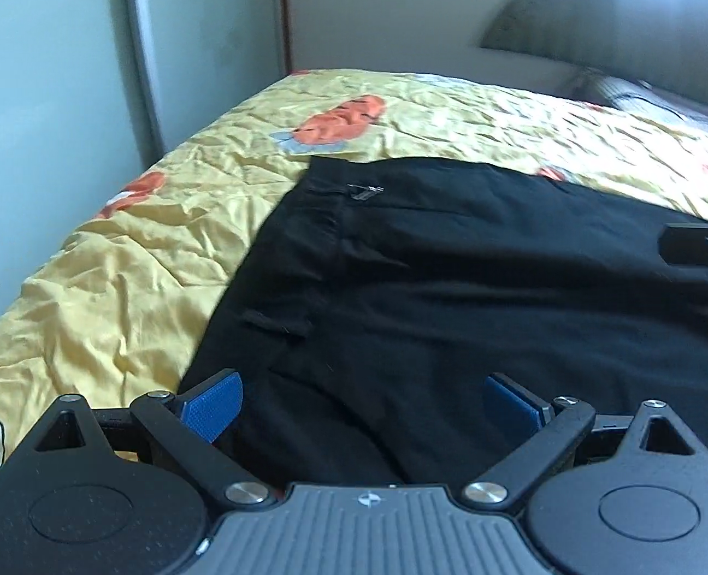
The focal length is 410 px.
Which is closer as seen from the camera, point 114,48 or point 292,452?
point 292,452

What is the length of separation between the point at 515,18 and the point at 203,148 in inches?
48.82

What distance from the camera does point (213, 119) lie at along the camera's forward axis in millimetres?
1066

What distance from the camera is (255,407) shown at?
194 mm

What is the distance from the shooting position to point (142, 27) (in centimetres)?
66.6

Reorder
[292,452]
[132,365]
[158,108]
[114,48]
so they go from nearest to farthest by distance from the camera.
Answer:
[292,452] → [132,365] → [114,48] → [158,108]

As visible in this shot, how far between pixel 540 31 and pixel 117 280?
1445 mm

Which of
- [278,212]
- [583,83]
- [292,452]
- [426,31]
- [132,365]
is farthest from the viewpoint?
[426,31]

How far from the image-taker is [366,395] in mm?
204

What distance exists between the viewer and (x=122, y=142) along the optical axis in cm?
77.8

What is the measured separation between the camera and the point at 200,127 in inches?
39.93

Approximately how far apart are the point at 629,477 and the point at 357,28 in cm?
158.0

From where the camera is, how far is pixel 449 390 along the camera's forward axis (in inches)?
8.12

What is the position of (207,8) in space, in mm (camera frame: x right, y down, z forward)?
(-412, -762, 875)

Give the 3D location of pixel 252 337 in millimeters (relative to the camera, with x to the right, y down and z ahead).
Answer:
(-60, 29, 232)

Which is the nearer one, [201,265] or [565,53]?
[201,265]

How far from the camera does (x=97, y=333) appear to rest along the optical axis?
0.228 metres

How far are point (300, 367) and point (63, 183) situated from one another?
0.750 m

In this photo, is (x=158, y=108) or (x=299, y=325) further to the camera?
(x=158, y=108)

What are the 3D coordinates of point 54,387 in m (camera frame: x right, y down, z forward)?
(-0.189, 0.064, 0.200)

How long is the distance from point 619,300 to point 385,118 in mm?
383

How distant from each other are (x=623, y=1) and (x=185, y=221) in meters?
1.507

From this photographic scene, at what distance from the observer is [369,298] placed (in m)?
0.256
